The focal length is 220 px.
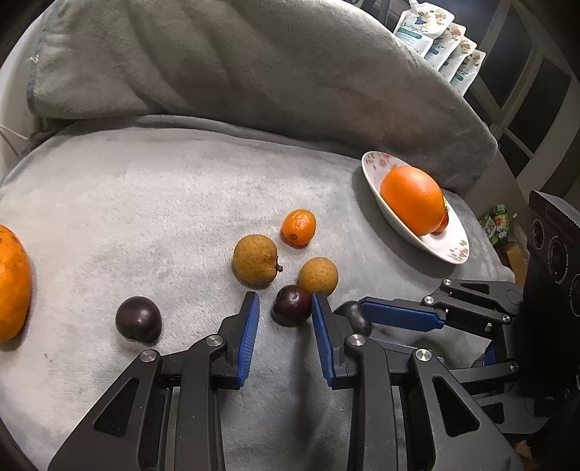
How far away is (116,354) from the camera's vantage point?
7.7cm

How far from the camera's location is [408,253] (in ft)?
0.670

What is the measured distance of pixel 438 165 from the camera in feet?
1.117

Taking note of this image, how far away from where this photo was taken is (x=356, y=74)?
0.609ft

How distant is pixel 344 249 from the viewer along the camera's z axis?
175 millimetres

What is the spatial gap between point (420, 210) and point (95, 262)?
25.8 centimetres

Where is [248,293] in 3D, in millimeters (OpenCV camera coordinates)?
(-20, 28, 116)

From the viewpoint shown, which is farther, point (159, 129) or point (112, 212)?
point (159, 129)

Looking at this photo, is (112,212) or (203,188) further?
(203,188)

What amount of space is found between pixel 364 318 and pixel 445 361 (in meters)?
0.106

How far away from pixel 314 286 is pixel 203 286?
0.211ft

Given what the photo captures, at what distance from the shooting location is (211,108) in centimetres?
20.5

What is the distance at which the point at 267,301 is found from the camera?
128mm

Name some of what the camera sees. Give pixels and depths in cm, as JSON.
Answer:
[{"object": "kumquat", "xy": [298, 226], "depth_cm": 15.1}, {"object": "dark plum", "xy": [291, 305], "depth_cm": 11.6}, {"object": "grey cushion", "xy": [253, 69], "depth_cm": 17.0}]

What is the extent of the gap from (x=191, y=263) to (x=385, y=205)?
16.2 cm

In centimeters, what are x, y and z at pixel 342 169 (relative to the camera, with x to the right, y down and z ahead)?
(6.8, -8.7, 25.6)

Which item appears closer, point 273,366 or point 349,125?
point 273,366

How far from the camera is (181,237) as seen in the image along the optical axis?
0.132 metres
